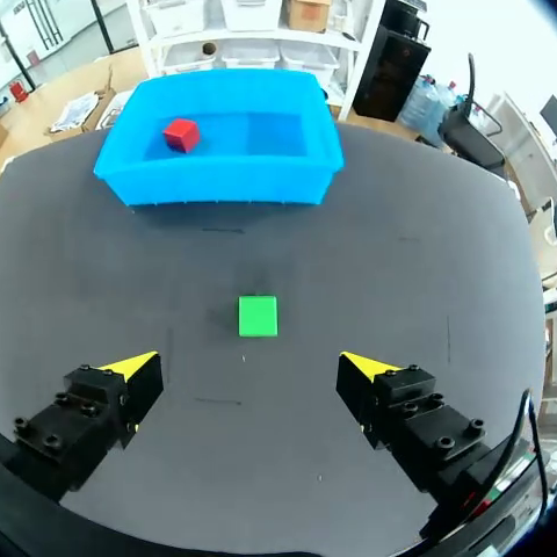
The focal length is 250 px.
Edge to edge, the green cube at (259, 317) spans 3.0 cm.
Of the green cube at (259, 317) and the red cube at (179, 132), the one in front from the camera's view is the green cube.
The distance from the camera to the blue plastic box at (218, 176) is 20.2 cm.
